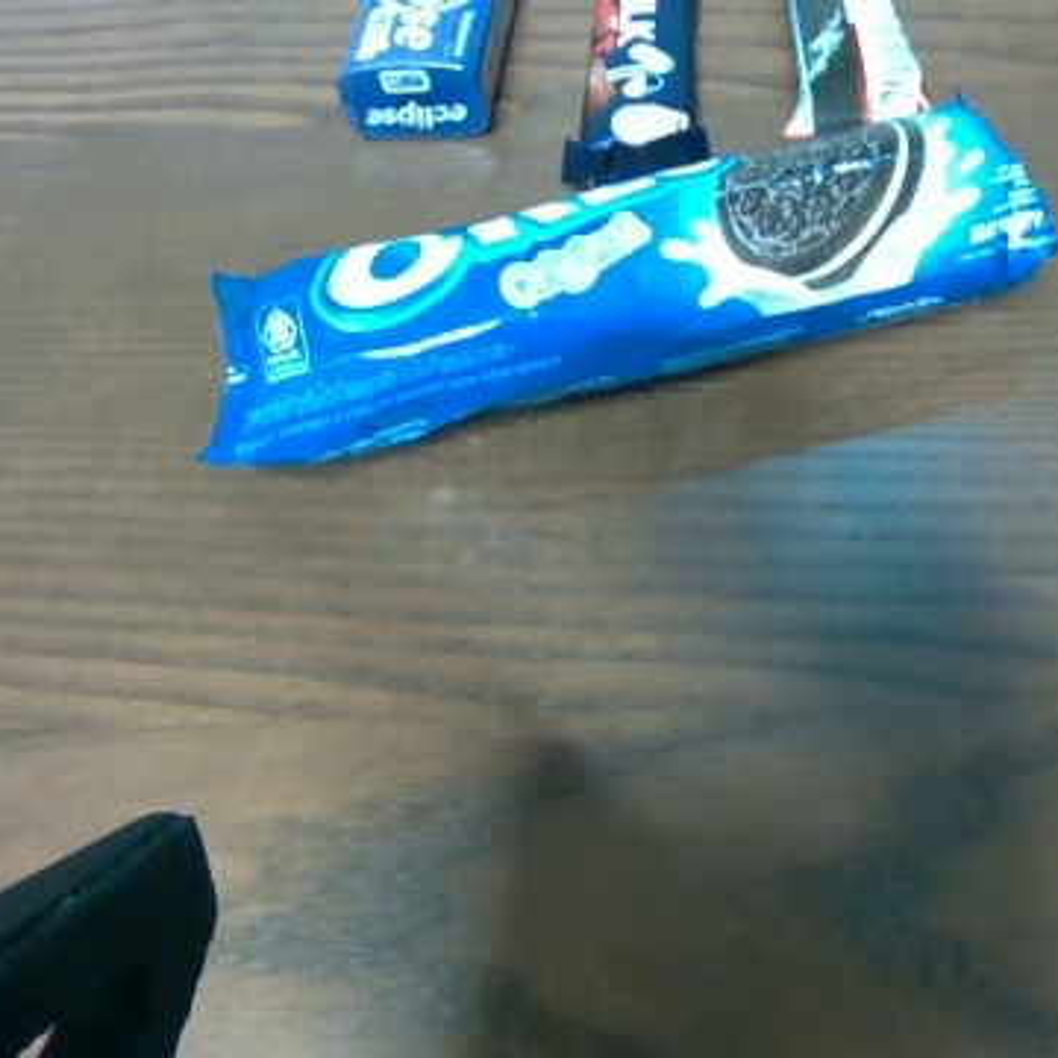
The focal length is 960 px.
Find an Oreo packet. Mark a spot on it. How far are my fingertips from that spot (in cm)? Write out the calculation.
Where the fingertips would meet: at (628, 868), depth ≈ 9.5 cm
Oreo packet: at (706, 263), depth ≈ 19.3 cm
Forward = object depth − fingertip depth = 19.3 − 9.5 = 9.8 cm
Right of the fingertips ≈ 1.5 cm
Down from the fingertips ≈ -8.8 cm
Straight-line distance = √(forward² + right² + down²) = √(9.8² + 1.5² + (-8.8)²) = 13.3 cm
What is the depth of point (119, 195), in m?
0.27
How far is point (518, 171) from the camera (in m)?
0.26
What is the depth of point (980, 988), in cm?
16.1
